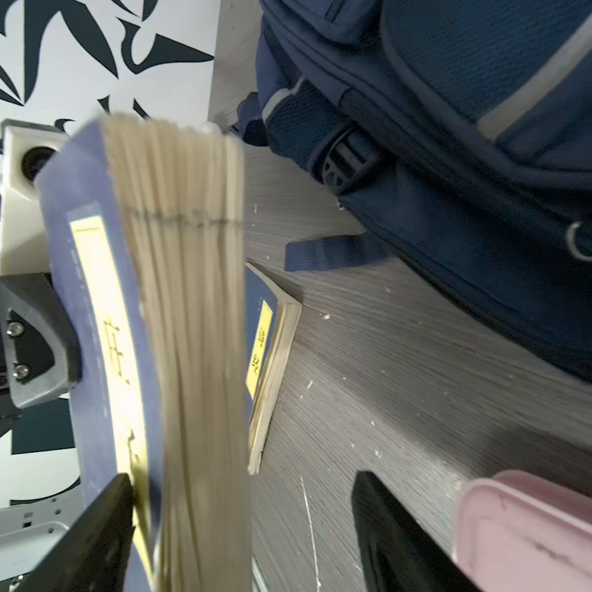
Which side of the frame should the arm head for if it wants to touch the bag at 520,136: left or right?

Right

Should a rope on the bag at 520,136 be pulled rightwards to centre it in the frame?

No

